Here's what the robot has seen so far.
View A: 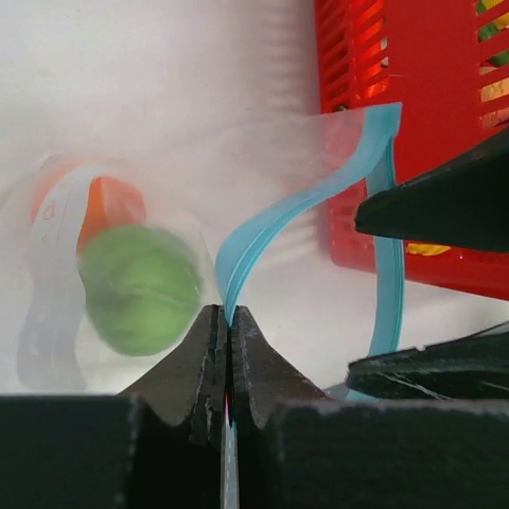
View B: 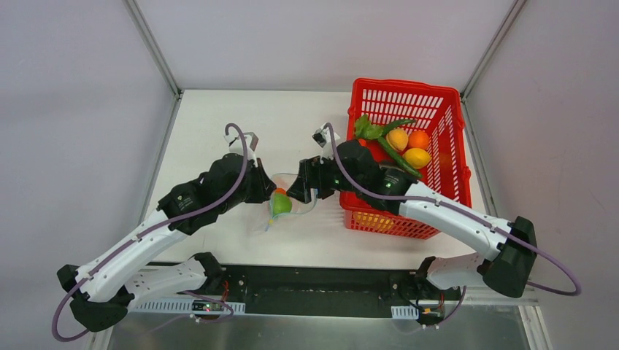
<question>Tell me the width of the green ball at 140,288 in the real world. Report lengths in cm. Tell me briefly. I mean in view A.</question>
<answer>Roughly 9.1 cm.</answer>
